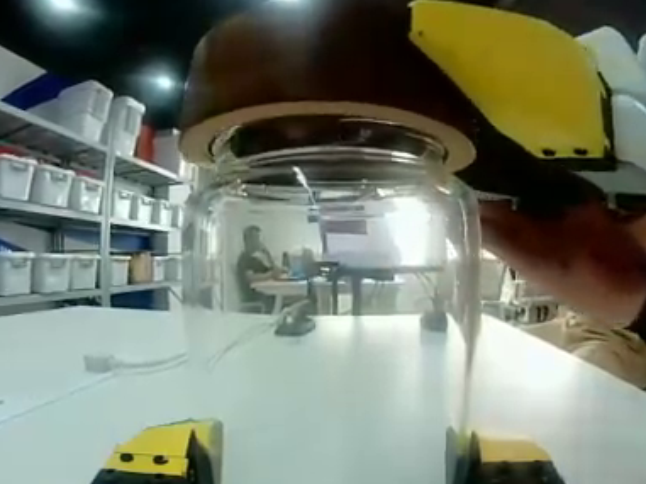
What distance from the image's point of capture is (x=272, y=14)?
72mm

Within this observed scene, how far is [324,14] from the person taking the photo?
0.070 m

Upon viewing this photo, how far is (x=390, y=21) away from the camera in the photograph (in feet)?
0.228

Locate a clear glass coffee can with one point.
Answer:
(333, 323)

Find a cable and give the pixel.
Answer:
(155, 365)

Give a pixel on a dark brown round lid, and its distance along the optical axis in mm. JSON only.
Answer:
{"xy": [311, 68], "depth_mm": 68}

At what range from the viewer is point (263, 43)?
7.1 cm

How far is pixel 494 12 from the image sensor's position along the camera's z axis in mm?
60

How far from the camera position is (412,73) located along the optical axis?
2.81 inches

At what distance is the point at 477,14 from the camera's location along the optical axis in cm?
6.1

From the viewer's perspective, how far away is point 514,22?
60 millimetres
